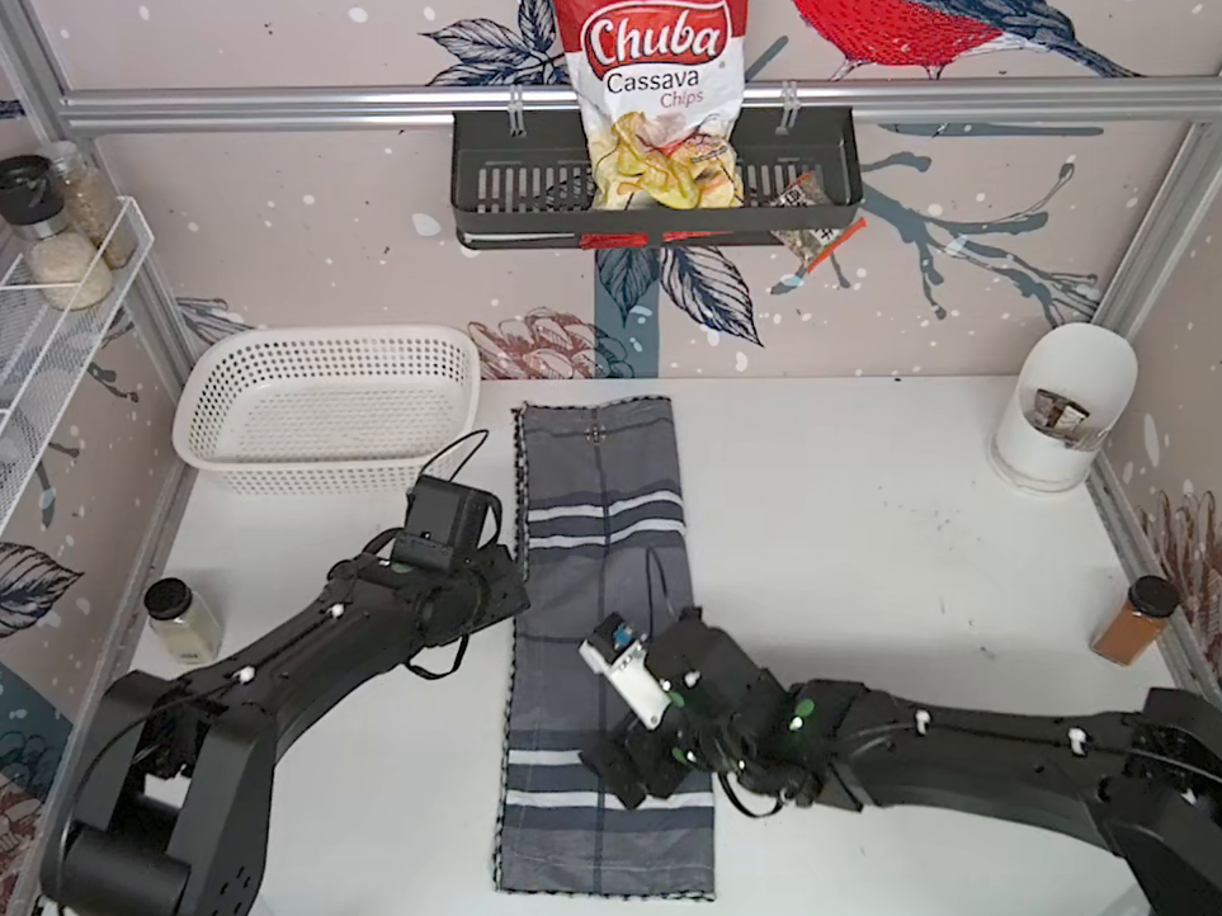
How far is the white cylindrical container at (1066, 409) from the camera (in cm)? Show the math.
Opposite edges: (1031, 490), (1100, 328)
True span: about 20.1 cm
Apparent span = sqrt((1100 - 1031)^2 + (490 - 328)^2) = 176 px
Focal length: about 920 px
Distance = focal length * true span / apparent span = 920 * 20.1 / 176 = 105.1 cm
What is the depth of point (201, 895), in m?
0.452
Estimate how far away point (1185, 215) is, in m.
1.039
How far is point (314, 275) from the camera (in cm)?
114.2
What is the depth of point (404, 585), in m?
0.669
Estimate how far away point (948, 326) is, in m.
1.227
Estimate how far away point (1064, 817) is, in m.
0.497
